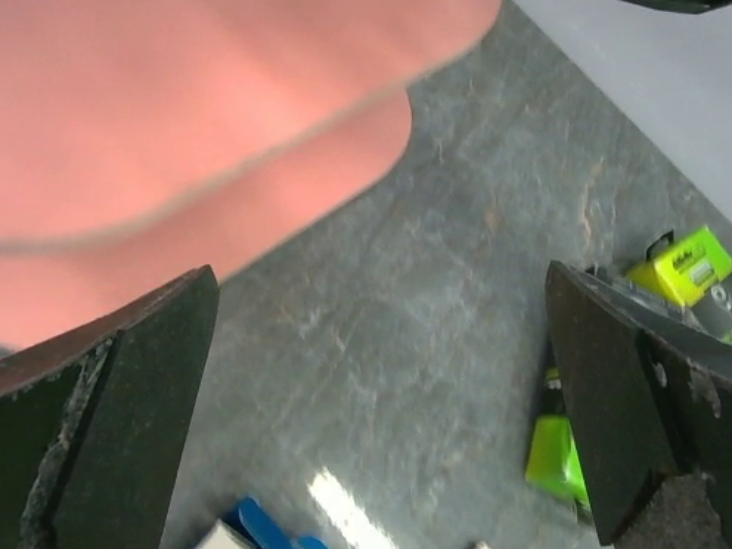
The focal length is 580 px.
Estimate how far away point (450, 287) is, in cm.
50.3
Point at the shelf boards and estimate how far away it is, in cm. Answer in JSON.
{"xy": [171, 43], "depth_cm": 28.0}
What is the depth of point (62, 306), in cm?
36.3
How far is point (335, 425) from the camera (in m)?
0.417
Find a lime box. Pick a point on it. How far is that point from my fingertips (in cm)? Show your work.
Where the fingertips would meet: at (379, 279), depth: about 14.9 cm
Lime box: at (688, 267), depth: about 54.0 cm
Ahead = object depth - fingertip depth = 54.0 - 14.9 = 39.1 cm
Right of the fingertips: about 28.6 cm
Down from the fingertips: about 3.8 cm
Total distance = sqrt(ahead^2 + right^2 + down^2) = sqrt(39.1^2 + 28.6^2 + 3.8^2) = 48.6 cm
